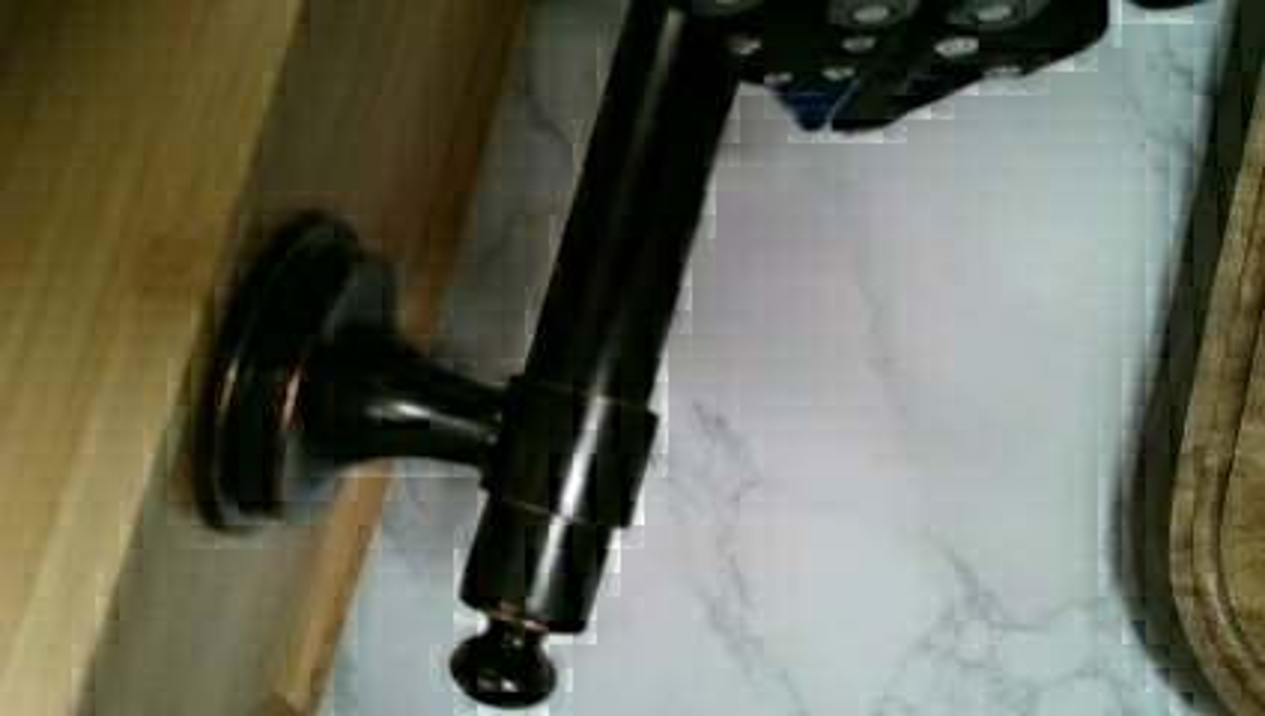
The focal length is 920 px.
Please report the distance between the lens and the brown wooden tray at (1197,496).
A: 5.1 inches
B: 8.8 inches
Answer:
B
